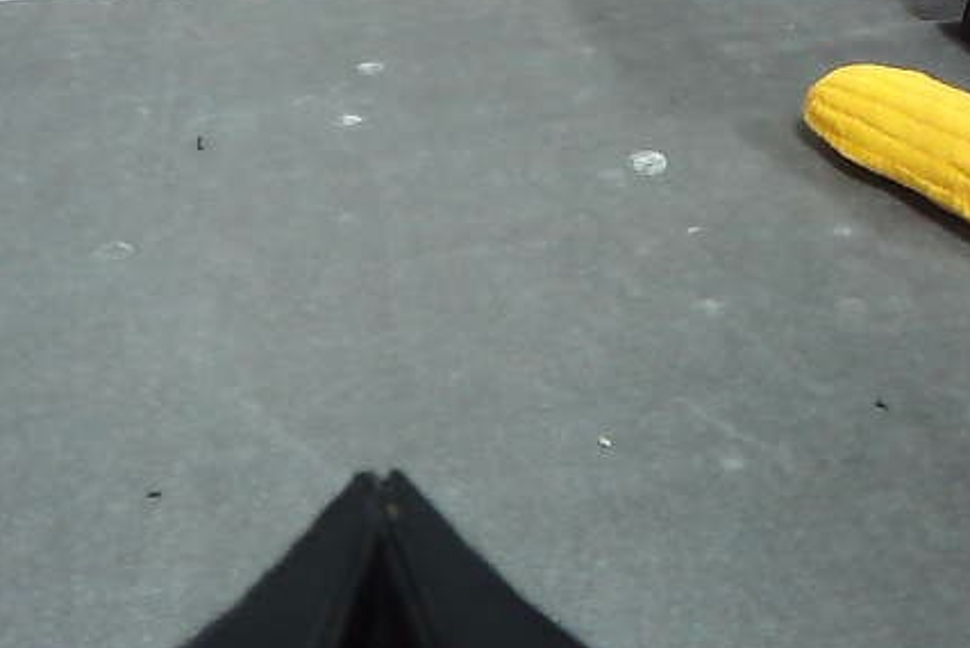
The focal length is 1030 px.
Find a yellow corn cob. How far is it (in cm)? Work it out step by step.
Pixel: (950, 153)
Opposite edges: (932, 202), (969, 94)
Size in pixels = √((969 - 932)² + (202 - 94)²) = 114 px
True size ≈ 4.3 cm
Distance = focal length × true size / size in pixels = 1030 × 4.3 / 114 = 38.9 cm
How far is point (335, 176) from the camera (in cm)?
46.1
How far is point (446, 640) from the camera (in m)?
0.09
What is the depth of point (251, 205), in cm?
44.4
